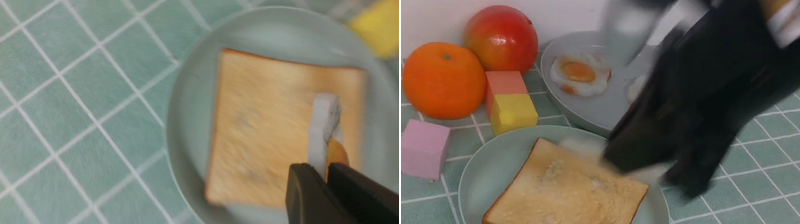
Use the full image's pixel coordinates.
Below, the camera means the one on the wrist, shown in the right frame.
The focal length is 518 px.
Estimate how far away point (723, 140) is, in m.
0.284
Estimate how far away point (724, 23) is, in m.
0.264
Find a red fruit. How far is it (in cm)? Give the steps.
Location: (501, 38)
Edges: (463, 35), (538, 42)
Size in pixels = √((538 - 463)² + (42 - 35)²) = 75 px
Real size ≈ 7.6 cm
Distance from the camera = focal length × real size / size in pixels = 518 × 7.6 / 75 = 52.5 cm
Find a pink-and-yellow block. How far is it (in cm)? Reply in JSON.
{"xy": [509, 102], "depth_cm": 49.2}
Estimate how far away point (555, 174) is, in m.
0.450
